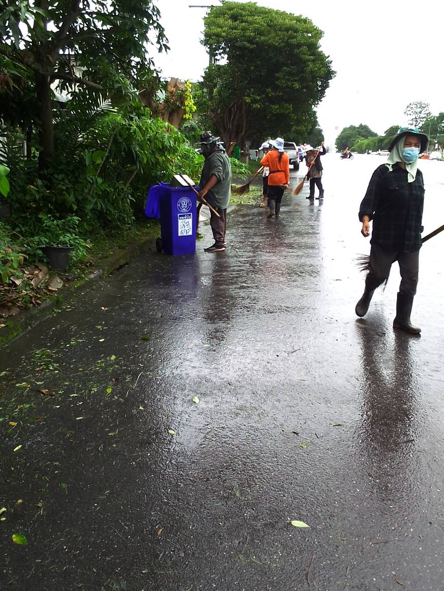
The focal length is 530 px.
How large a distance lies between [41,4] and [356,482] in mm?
7459

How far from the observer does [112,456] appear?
3.16 metres

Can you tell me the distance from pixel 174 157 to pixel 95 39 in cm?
246

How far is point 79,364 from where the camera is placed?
443 centimetres

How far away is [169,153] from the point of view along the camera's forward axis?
9223 mm

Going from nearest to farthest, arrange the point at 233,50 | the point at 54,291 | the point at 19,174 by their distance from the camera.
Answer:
the point at 54,291, the point at 19,174, the point at 233,50

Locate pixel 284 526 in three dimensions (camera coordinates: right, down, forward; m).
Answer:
(0.30, 1.10, 2.60)

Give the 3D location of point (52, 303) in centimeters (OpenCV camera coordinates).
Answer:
(-184, 8, 581)

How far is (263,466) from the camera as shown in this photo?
3.07 m

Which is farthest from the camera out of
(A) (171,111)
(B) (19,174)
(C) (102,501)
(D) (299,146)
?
(D) (299,146)

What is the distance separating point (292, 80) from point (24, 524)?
3431 centimetres

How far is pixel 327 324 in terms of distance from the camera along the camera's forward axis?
542cm

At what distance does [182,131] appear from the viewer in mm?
12673

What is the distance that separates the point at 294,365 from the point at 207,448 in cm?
141

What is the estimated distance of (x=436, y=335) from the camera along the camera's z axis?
5.08m

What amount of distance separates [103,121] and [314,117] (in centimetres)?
4982

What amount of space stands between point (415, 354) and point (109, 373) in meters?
2.62

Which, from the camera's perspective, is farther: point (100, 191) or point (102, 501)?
point (100, 191)

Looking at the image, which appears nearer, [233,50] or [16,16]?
[16,16]

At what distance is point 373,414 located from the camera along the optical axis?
3656 millimetres

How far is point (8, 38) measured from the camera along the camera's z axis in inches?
170

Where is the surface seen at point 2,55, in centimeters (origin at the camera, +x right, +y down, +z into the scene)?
(-243, -266, 581)
